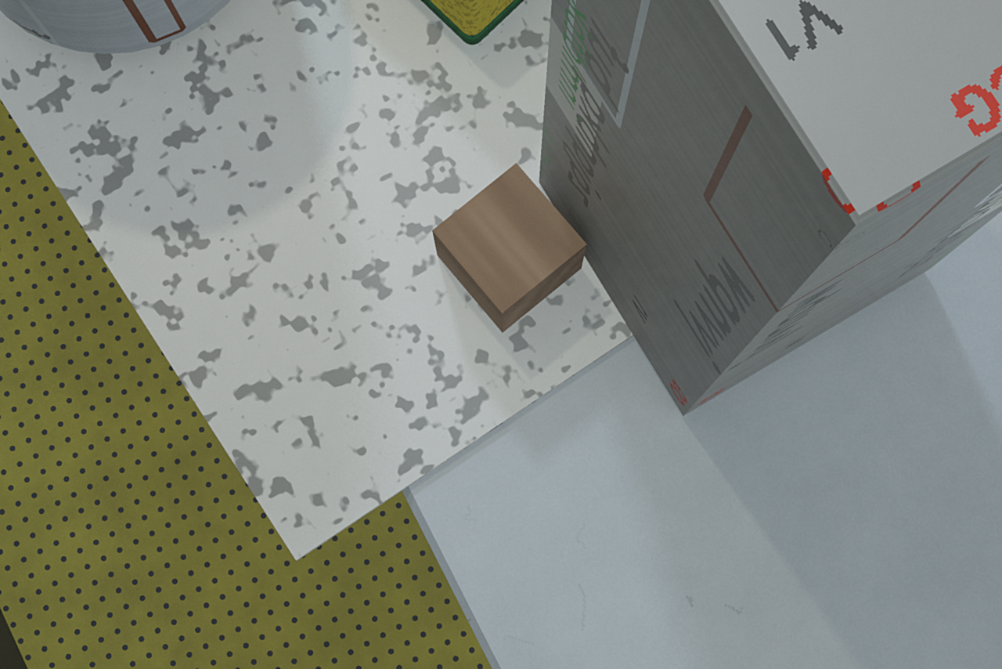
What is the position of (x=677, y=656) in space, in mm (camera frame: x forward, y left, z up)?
(380, -44, -80)

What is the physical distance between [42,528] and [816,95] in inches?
43.09

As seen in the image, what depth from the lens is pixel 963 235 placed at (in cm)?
34.0

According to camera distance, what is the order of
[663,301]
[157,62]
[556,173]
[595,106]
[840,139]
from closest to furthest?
1. [840,139]
2. [595,106]
3. [663,301]
4. [556,173]
5. [157,62]

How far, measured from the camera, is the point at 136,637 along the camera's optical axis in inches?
46.59

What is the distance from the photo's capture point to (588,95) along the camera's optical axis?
0.962ft

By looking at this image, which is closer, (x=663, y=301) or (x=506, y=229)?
(x=663, y=301)

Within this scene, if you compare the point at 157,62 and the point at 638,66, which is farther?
the point at 157,62

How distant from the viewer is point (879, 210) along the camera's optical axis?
195 millimetres

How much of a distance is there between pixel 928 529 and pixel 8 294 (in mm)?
990

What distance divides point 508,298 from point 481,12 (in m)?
0.076

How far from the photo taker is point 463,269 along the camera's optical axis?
0.370 metres

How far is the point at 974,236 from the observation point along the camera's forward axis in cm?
39.8

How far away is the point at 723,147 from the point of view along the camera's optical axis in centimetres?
22.9

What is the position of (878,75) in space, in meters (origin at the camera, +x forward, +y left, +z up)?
(0.197, -0.049, 0.033)

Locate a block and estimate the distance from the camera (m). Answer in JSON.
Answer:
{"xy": [509, 247], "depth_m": 0.368}

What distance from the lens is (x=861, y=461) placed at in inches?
15.27

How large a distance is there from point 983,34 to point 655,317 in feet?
0.520
